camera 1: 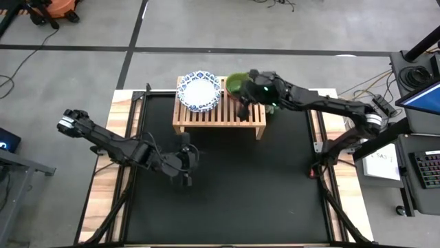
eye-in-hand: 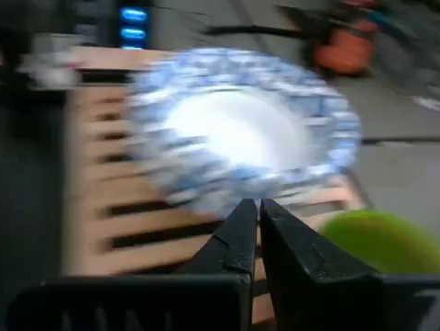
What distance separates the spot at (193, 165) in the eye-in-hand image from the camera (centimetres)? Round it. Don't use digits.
Nineteen centimetres.
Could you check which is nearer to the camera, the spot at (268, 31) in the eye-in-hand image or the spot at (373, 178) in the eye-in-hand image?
The spot at (373, 178) in the eye-in-hand image.
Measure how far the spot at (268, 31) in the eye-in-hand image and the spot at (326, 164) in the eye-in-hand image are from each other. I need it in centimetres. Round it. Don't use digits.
Two hundred eighty centimetres.
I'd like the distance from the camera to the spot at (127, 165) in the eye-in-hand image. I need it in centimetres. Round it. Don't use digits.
Twenty-six centimetres.
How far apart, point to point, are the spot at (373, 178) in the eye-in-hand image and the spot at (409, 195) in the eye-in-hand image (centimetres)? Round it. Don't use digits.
Twenty-two centimetres.
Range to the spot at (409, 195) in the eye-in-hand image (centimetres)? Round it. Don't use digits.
One hundred sixty-seven centimetres.
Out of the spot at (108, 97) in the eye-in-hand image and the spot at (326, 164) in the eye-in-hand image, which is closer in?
The spot at (326, 164) in the eye-in-hand image.
